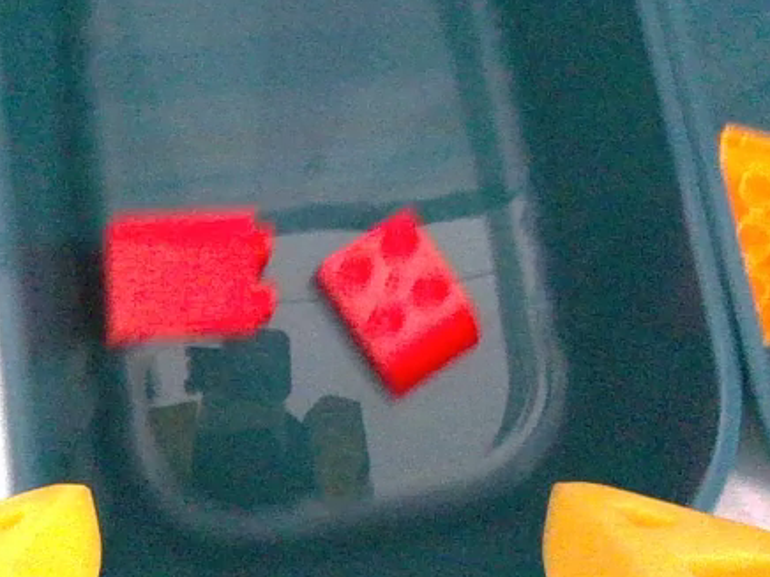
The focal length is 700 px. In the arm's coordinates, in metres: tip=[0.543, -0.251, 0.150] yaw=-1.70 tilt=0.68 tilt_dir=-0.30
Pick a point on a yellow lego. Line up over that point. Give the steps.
Yellow lego: at (767, 168)
Going straight down, the gripper lands at: (264, 459)
Offset right in the image: about 0.156 m
Offset up in the image: about 0.088 m
Image right, in the arm's axes = (cos(yaw), sin(yaw)) = (cos(-1.70), sin(-1.70)) = (-0.129, -0.992)
Image up, in the arm's axes = (-sin(yaw), cos(yaw)) = (0.992, -0.129)
Move = offset right * image right + offset up * image up = 0.156 * (-0.129, -0.992) + 0.088 * (0.992, -0.129) = (0.067, -0.166) m
Target = tip + move = (0.543, -0.251) + (0.067, -0.166) = (0.610, -0.417) m
Length of the move = sqrt(0.067^2 + (-0.166)^2) = 0.179 m
Already lined up (within 0.02 m)? 0.179 >= 0.02, so no
